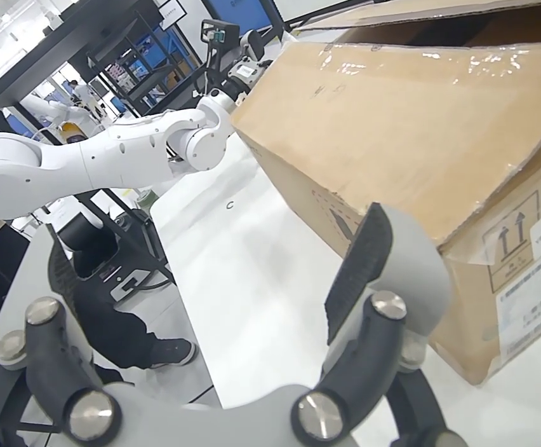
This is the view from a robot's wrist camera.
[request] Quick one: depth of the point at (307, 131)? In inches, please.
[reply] 9.7 inches
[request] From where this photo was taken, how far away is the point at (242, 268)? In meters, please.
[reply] 0.430 meters
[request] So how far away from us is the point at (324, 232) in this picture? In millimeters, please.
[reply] 340 millimeters
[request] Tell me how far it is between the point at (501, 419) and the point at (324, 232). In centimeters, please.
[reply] 19.0 centimeters
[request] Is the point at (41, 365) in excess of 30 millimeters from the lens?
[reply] yes
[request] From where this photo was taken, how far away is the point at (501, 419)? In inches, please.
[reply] 9.0 inches
